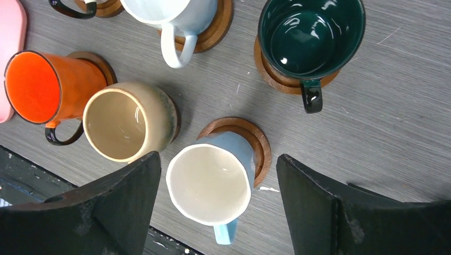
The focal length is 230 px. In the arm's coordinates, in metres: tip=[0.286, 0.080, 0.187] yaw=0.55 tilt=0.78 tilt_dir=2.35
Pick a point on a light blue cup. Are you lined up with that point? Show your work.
Light blue cup: pixel (210, 175)
Spot straight below the gripper: (246, 129)
Gap right in the image: about -0.044 m
Gap up in the image: about -0.058 m
Image right, in the arm's axes = (cos(yaw), sin(yaw)) = (cos(0.55), sin(0.55)) = (0.853, 0.523)
Image up, in the arm's axes = (-sin(yaw), cos(yaw)) = (-0.523, 0.853)
Move = gap right * image right + gap up * image up = -0.044 * (0.853, 0.523) + (-0.058) * (-0.523, 0.853) = (-0.007, -0.072) m
New position = tip + move = (0.286, 0.080) + (-0.007, -0.072) = (0.279, 0.008) m
Length of the move = sqrt((-0.007)^2 + (-0.072)^2) = 0.072 m
Lined up (within 0.02 m)? 0.072 >= 0.02, so no
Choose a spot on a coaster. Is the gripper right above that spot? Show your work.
Coaster: pixel (234, 124)
Spot straight below the gripper: (246, 129)
Gap right in the image: about -0.017 m
Gap up in the image: about 0.006 m
Image right, in the arm's axes = (cos(yaw), sin(yaw)) = (cos(0.55), sin(0.55)) = (0.853, 0.523)
Image up, in the arm's axes = (-sin(yaw), cos(yaw)) = (-0.523, 0.853)
Move = gap right * image right + gap up * image up = -0.017 * (0.853, 0.523) + 0.006 * (-0.523, 0.853) = (-0.018, -0.004) m
New position = tip + move = (0.286, 0.080) + (-0.018, -0.004) = (0.268, 0.076) m
Length of the move = sqrt((-0.018)^2 + (-0.004)^2) = 0.018 m
Lined up (within 0.02 m)? 0.018 < 0.02, so yes
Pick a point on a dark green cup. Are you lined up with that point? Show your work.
Dark green cup: pixel (310, 29)
Spot straight below the gripper: (246, 129)
Gap right in the image: about 0.076 m
Gap up in the image: about 0.121 m
Image right, in the arm's axes = (cos(yaw), sin(yaw)) = (cos(0.55), sin(0.55)) = (0.853, 0.523)
Image up, in the arm's axes = (-sin(yaw), cos(yaw)) = (-0.523, 0.853)
Move = gap right * image right + gap up * image up = 0.076 * (0.853, 0.523) + 0.121 * (-0.523, 0.853) = (0.002, 0.143) m
New position = tip + move = (0.286, 0.080) + (0.002, 0.143) = (0.288, 0.223) m
Length of the move = sqrt(0.002^2 + 0.143^2) = 0.143 m
Lined up (within 0.02 m)? 0.143 >= 0.02, so no
